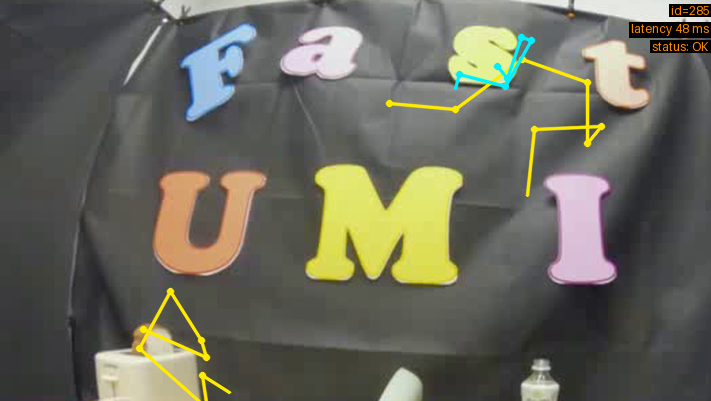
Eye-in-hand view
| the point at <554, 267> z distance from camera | 903 millimetres |
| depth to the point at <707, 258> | 799 millimetres |
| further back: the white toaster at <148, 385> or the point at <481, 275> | the point at <481, 275> |
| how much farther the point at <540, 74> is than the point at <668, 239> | 268 millimetres |
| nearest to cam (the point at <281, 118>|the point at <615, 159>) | the point at <615, 159> |
